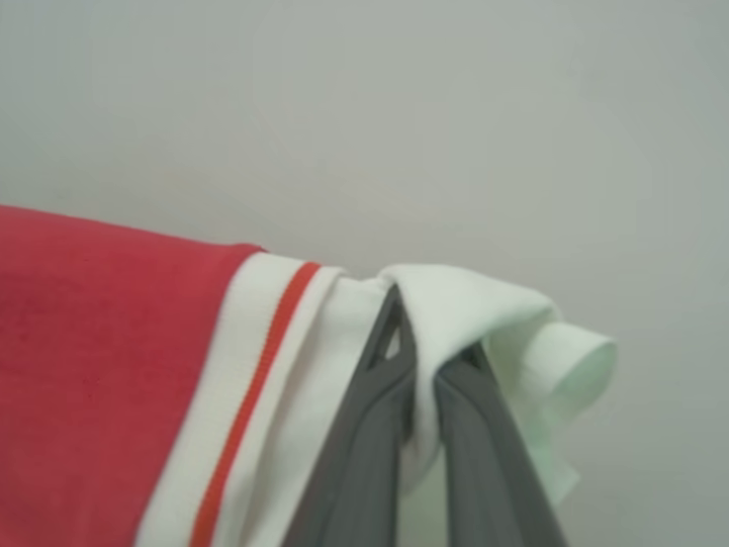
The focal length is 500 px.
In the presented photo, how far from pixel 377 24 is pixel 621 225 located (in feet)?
0.74

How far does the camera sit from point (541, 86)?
32.4 cm

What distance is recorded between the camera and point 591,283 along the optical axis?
371 mm

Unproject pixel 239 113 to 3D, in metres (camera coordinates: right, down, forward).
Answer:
(-0.095, -0.123, 0.387)

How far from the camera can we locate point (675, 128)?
312mm

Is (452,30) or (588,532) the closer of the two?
(452,30)

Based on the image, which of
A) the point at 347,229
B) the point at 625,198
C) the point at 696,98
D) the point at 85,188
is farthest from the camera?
the point at 85,188

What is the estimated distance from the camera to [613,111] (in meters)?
0.32

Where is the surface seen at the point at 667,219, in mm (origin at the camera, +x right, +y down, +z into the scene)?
(222, -40, 337)

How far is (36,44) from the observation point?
1.315ft

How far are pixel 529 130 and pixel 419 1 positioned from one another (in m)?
0.12

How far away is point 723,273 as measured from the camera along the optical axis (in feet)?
1.12

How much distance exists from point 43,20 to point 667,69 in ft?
1.48

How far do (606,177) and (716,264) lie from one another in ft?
0.36

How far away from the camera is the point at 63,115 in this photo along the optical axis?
426mm

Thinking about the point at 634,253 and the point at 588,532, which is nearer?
the point at 634,253

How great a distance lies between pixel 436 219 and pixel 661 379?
0.23 metres

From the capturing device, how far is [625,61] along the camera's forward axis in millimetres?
304

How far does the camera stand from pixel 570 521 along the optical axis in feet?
1.54

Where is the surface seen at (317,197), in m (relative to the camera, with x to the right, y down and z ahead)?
(-0.036, -0.061, 0.400)

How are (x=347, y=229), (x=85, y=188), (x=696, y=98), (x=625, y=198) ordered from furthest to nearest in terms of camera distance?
(x=85, y=188), (x=347, y=229), (x=625, y=198), (x=696, y=98)

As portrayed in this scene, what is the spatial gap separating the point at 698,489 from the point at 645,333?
17.9cm
